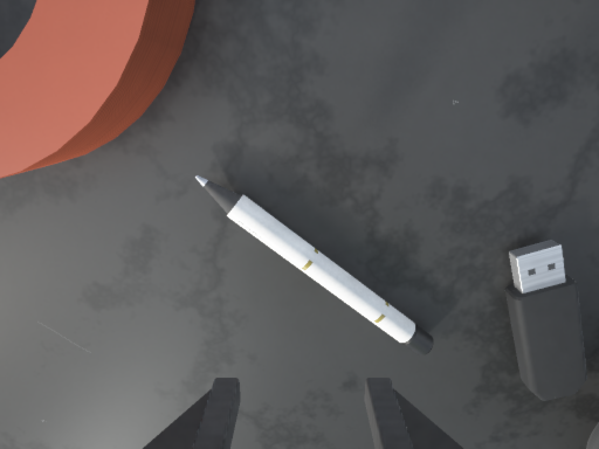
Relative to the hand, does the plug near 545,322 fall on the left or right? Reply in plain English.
Relative to my fingers, the plug near 545,322 is on my right.
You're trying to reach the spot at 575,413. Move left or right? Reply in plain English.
The spot at 575,413 is positioned to the gripper's right.
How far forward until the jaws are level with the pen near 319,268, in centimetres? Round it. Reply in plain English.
Along the gripper's pointing direction, the pen near 319,268 lies ahead of the fingertips by 2 centimetres.
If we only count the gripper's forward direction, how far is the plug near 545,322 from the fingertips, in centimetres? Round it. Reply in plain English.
Depth-wise, along the approach, the plug near 545,322 lies in front of the fingers by 2 centimetres.
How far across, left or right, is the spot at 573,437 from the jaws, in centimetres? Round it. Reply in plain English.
The lateral offset of the spot at 573,437 from the gripper fingertips is 10 centimetres right.
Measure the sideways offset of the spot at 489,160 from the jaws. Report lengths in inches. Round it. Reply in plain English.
In the left-right direction, the spot at 489,160 is displaced from the claw by 2 inches right.
